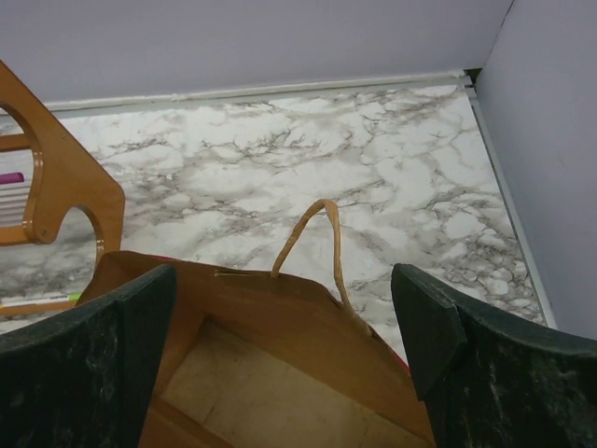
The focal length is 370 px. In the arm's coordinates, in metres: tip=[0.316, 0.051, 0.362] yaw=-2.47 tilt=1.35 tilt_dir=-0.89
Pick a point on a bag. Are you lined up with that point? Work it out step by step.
Bag: pixel (274, 364)
Going straight down, the gripper lands at: (308, 361)
Error right in the image ≈ -0.043 m
Error up in the image ≈ -0.001 m
Image right, in the arm's axes = (cos(yaw), sin(yaw)) = (cos(-2.47), sin(-2.47)) = (-0.783, -0.622)
Image up, in the arm's axes = (-sin(yaw), cos(yaw)) = (0.622, -0.783)
Move = error right × image right + error up × image up = -0.043 × (-0.783, -0.622) + (-0.001) × (0.622, -0.783) = (0.033, 0.028) m
Goal = tip + move = (0.316, 0.051) + (0.033, 0.028) = (0.349, 0.079) m
Length of the move = √(0.033² + 0.028²) = 0.043 m
Lined up (within 0.02 m)? 0.043 ≥ 0.02, so no
